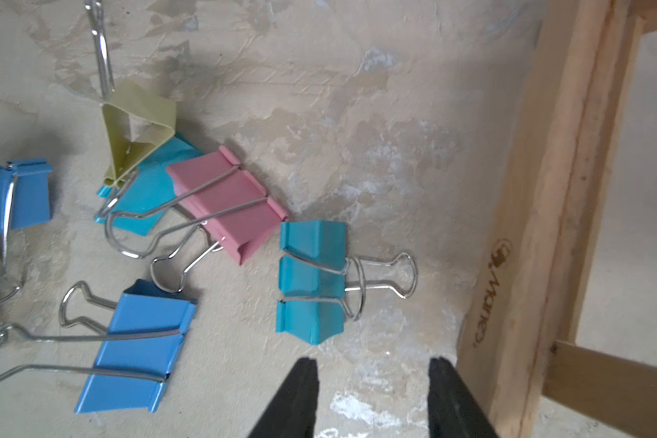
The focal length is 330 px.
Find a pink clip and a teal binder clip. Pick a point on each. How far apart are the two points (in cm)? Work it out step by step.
Pink clip: pixel (247, 225), depth ≈ 15.9 cm
Teal binder clip: pixel (315, 309), depth ≈ 14.7 cm
Difference in the image plane ≈ 4.9 cm
Depth difference = 15.9 − 14.7 = 1.2 cm
Straight-line distance = √(difference in the image plane² + depth difference²) = √(4.9² + 1.2²) = 5.0 cm
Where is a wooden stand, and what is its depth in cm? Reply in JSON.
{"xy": [522, 353], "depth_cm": 11.4}
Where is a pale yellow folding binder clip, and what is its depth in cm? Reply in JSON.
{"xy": [140, 148], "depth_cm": 14.4}
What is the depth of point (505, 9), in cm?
18.8
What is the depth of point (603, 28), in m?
0.130
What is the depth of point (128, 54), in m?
0.192
